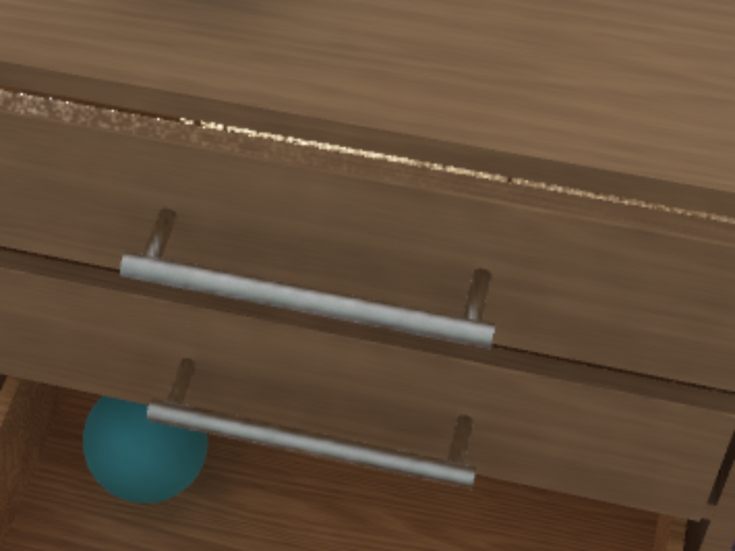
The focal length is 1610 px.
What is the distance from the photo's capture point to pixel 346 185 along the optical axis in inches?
25.52

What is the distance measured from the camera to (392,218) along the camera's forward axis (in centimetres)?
65.8

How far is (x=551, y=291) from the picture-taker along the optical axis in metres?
0.672

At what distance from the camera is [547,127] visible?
637 millimetres

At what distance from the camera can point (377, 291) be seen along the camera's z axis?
70.0 cm

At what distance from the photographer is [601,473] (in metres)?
0.775

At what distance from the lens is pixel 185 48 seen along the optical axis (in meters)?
0.661

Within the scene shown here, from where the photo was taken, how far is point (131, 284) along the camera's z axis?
2.463 ft

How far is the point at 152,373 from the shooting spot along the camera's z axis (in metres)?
0.799
